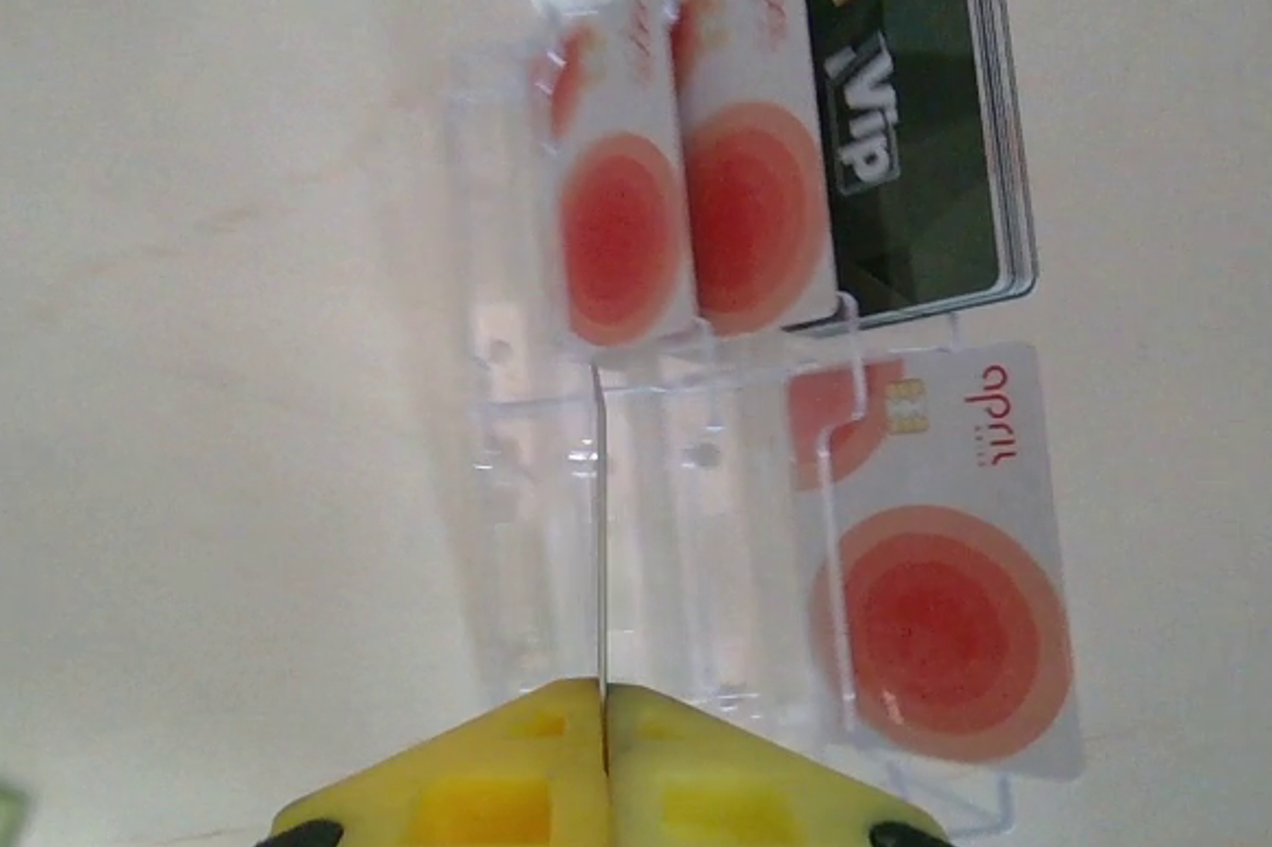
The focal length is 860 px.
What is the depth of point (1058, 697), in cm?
16.7
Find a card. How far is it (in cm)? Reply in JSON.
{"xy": [935, 506], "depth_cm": 18.1}
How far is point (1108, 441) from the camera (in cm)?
29.1
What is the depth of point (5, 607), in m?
0.240
